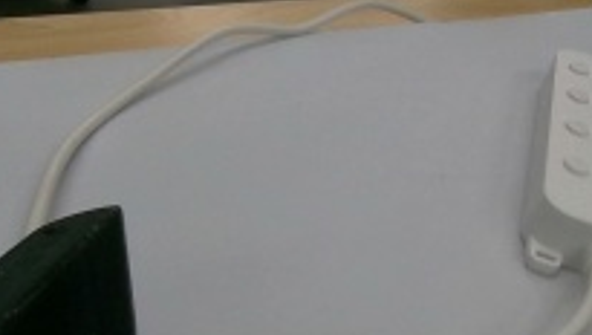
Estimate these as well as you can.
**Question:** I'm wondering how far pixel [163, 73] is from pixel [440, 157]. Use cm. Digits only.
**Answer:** 17

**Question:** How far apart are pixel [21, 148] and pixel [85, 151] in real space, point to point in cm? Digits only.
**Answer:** 3

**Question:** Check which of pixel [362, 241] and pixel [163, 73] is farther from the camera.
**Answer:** pixel [163, 73]

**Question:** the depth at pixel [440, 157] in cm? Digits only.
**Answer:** 37

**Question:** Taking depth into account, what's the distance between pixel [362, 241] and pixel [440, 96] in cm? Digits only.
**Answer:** 16

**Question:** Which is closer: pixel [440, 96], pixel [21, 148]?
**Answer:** pixel [21, 148]

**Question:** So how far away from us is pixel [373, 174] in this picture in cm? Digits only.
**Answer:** 35

